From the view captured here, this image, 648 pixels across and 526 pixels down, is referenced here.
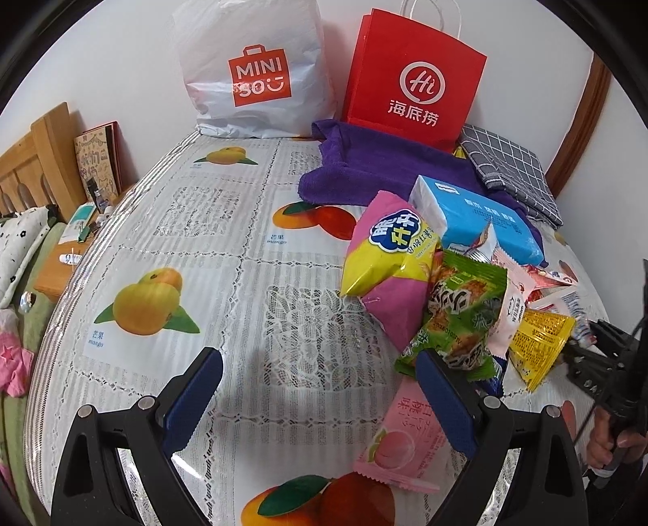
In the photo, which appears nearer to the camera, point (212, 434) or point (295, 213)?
point (212, 434)

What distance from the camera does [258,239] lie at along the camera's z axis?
0.691 ft

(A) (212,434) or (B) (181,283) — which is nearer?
(A) (212,434)

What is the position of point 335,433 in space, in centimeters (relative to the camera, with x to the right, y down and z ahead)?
(0.7, 9.6, 11.7)

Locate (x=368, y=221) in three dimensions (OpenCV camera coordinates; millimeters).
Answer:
(33, -31, 182)

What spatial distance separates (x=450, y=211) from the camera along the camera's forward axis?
0.20 meters

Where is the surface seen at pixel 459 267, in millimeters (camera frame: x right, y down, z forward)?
(81, 2, 135)

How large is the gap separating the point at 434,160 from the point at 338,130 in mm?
196

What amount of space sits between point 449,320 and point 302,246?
5.28 inches

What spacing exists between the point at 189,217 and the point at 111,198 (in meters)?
0.52

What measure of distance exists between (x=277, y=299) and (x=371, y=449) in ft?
0.38

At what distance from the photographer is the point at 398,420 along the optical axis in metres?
0.11

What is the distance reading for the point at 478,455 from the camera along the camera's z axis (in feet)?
0.13

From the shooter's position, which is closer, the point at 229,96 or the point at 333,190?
the point at 333,190

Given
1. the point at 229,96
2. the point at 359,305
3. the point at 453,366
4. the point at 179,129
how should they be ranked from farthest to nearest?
the point at 179,129, the point at 229,96, the point at 359,305, the point at 453,366

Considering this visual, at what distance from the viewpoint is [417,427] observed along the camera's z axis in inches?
4.22

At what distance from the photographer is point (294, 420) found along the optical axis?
0.389 ft

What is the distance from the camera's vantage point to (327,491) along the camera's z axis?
8.9cm

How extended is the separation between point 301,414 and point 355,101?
449mm

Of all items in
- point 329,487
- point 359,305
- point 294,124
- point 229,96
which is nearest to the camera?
point 329,487

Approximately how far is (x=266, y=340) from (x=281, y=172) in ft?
0.72

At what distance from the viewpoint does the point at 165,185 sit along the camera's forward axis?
24.9 centimetres

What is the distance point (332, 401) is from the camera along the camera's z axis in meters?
0.13
